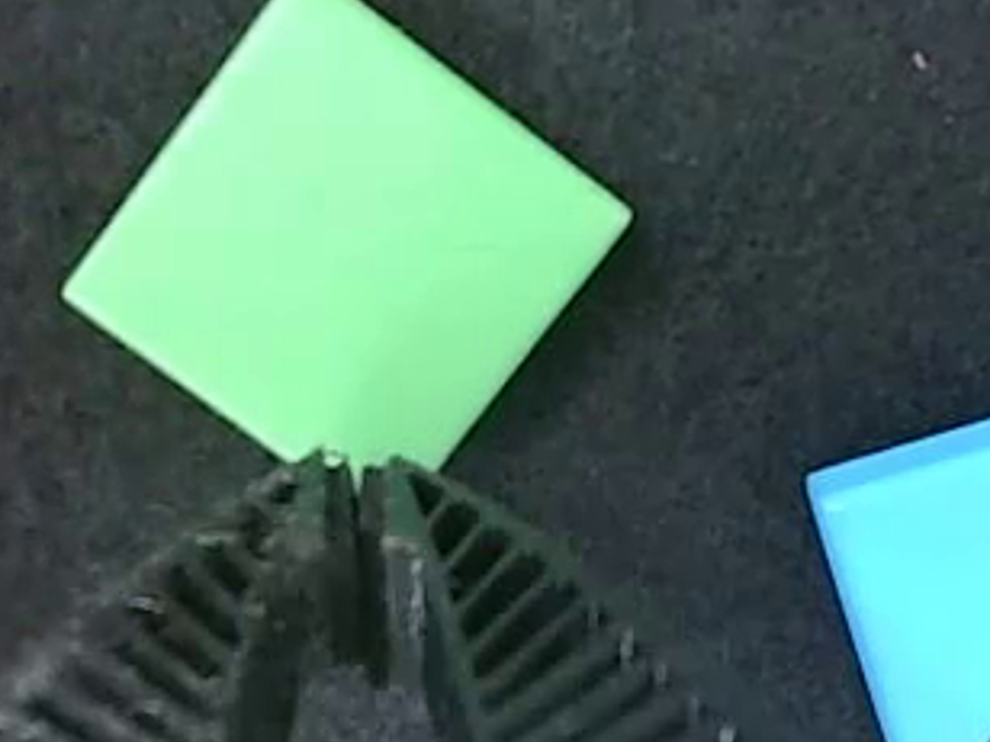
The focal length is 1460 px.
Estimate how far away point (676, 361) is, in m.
0.134
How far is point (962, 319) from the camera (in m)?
0.132
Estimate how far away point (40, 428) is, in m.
0.137
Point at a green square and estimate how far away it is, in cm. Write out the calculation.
Pixel: (345, 248)
Opposite edges: (180, 126), (512, 369)
Apparent size = sqrt((512 - 180)^2 + (369 - 126)^2) = 411 px
Actual size: about 3.5 cm
Distance from the camera = focal length * actual size / apparent size = 1460 * 3.5 / 411 = 12.4 cm
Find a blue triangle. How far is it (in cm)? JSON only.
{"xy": [969, 538], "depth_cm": 12.7}
